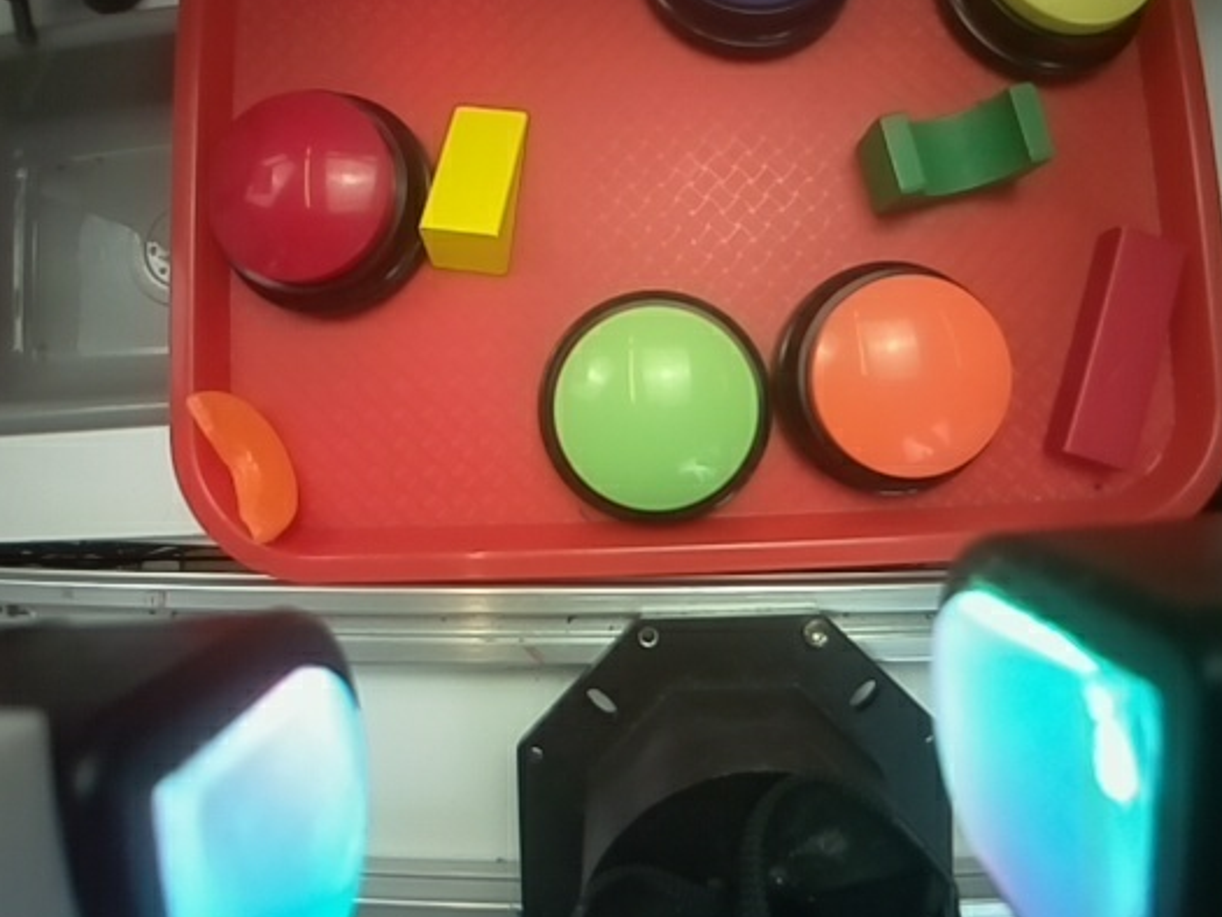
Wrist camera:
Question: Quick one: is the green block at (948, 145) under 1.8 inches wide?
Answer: yes

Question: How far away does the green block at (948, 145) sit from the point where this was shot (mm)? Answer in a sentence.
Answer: The green block at (948, 145) appears at a camera distance of 291 millimetres.

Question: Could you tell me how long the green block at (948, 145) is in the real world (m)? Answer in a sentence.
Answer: The span of the green block at (948, 145) along its longest direction is 0.069 metres.

